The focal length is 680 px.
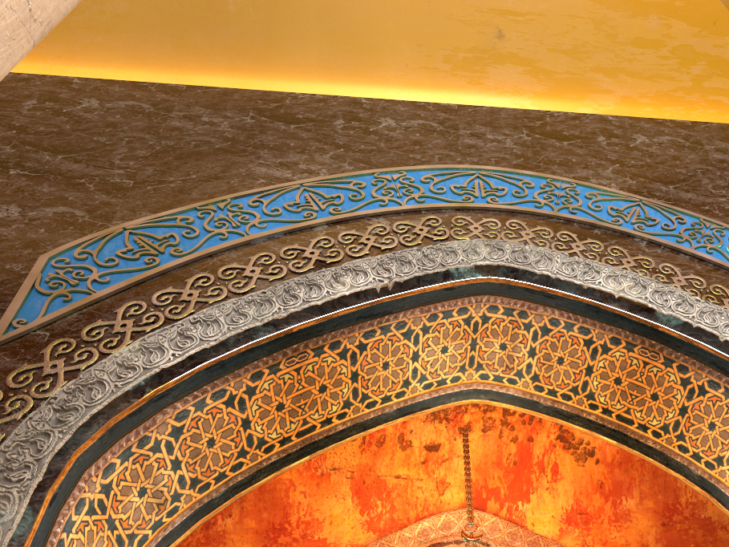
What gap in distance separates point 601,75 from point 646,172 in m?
1.20

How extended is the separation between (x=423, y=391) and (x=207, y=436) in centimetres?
136

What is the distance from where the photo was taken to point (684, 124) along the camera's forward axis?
5.59 metres

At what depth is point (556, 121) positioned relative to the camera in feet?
18.3

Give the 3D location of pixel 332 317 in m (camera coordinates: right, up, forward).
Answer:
(-0.16, -0.24, 3.82)

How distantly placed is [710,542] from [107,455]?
209 inches

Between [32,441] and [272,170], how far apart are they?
236cm

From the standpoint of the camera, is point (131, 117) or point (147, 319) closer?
point (147, 319)

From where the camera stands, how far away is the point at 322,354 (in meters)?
3.96

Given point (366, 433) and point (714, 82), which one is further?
point (714, 82)

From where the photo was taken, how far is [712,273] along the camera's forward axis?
4.00 metres

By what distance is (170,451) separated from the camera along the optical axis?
12.1 feet

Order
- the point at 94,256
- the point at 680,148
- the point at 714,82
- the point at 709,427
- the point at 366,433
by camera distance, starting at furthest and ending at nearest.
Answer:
1. the point at 714,82
2. the point at 680,148
3. the point at 366,433
4. the point at 94,256
5. the point at 709,427

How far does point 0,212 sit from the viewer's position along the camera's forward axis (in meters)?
4.55

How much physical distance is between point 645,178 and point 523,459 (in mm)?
2866

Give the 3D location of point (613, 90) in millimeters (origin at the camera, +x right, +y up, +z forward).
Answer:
(2092, 1608, 5743)

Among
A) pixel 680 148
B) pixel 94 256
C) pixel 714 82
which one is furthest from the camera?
pixel 714 82

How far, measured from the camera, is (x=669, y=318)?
3.68 meters

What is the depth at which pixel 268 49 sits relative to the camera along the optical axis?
5.87 m

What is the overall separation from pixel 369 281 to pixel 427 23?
278cm

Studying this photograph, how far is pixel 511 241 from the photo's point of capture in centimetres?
428

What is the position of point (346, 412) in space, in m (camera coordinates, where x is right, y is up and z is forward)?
(-0.09, -0.86, 4.35)

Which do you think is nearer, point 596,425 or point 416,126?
point 596,425
